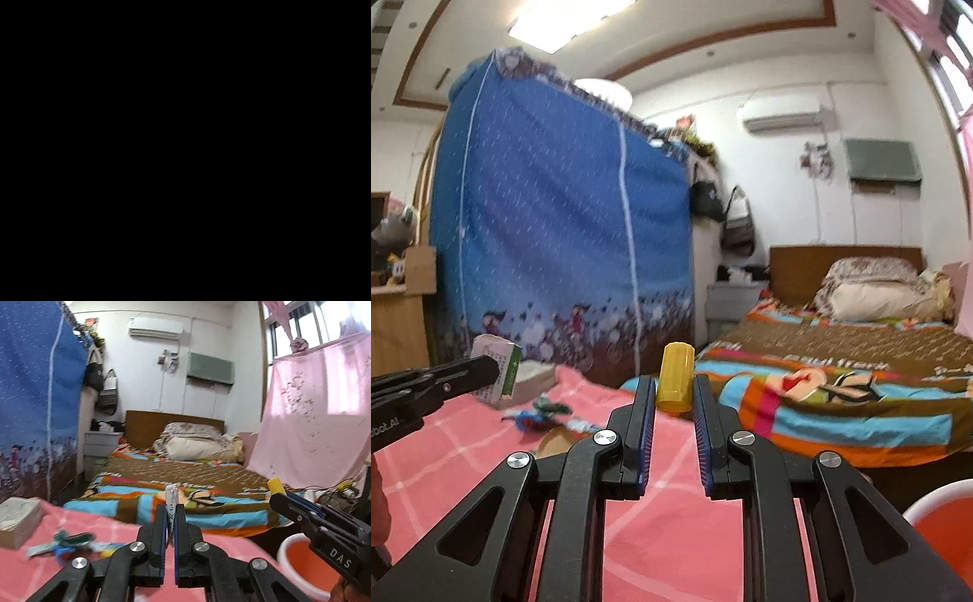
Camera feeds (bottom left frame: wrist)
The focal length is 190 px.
distance from camera to the pink curtain at (322, 408)?
=> Approx. 110.5cm
How far from the camera would you say pixel (31, 375) is?
=> Approx. 66.6cm
Let me check the distance from the pink curtain at (322, 408) to pixel (31, 375).
=> Approx. 191.0cm
Pixel (44, 413) and pixel (87, 520): which of them is farther from the lens?
=> Pixel (44, 413)
Estimate how far from the lens pixel (160, 386) is.
=> Approx. 253.5cm
Checking: how far is pixel (198, 324) from my camera right now?
=> Approx. 252.9cm
So how far away from us is pixel (266, 426) in this picture?
=> Approx. 176.9cm
Any idea how far pixel (44, 413) is from pixel (266, 426)?
=> Approx. 190.6cm
